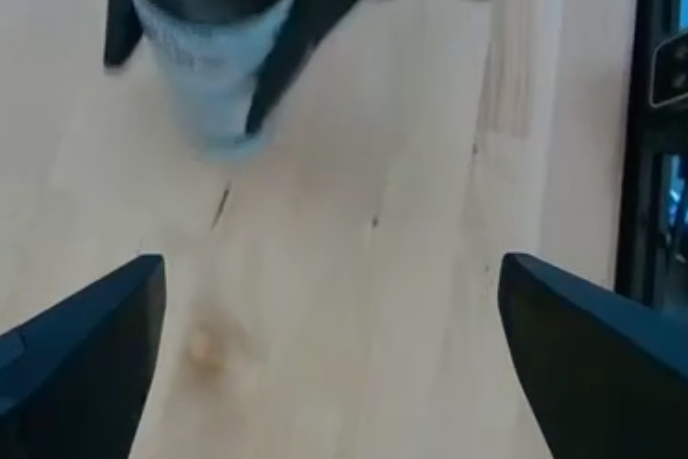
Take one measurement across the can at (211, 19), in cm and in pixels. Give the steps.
Physical span ≈ 4.7 cm
Edges: (136, 6), (278, 31)
Span in the image = √((278 − 136)² + (31 − 6)²) = 144 px
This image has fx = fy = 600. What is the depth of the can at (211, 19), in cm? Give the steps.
Distance = focal length × physical span / span in the image = 600 × 4.7 / 144 = 19.6 cm
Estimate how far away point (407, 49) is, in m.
0.37
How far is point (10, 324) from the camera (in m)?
0.32
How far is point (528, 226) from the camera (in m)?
0.35
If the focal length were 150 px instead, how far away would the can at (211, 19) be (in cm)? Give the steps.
Distance = focal length × physical span / span in the image = 150 × 4.7 / 144 = 4.9 cm
